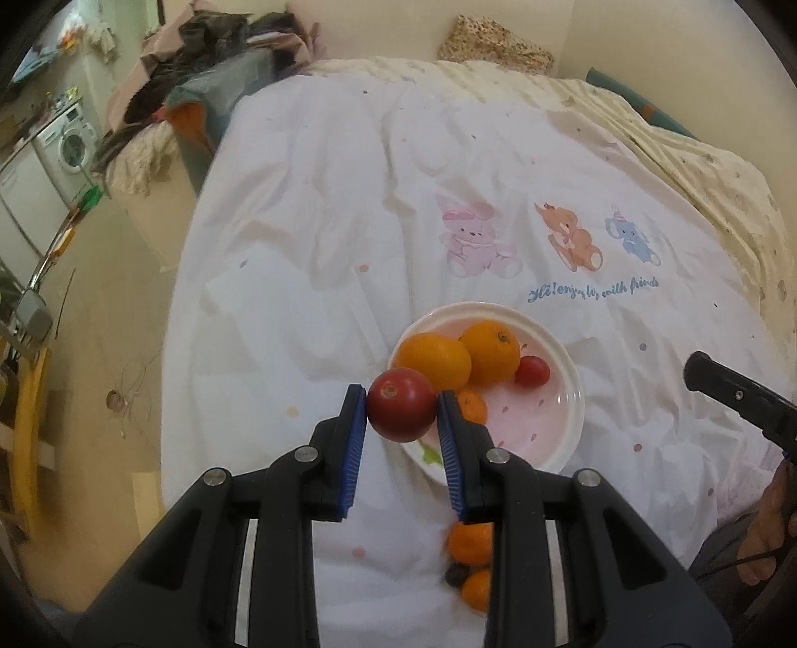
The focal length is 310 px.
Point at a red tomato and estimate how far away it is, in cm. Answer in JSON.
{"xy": [402, 399], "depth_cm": 11.1}
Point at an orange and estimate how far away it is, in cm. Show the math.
Pixel: (491, 343)
Opposite edges: (483, 320), (499, 382)
Apparent size = sqrt((499 - 483)^2 + (382 - 320)^2) = 64 px
True size: about 5.9 cm
Distance from the camera = focal length * true size / apparent size = 310 * 5.9 / 64 = 28.6 cm
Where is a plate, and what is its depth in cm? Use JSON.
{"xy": [538, 423], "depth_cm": 27.1}
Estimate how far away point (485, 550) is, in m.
0.18
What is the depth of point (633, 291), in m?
0.36
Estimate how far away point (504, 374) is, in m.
0.27
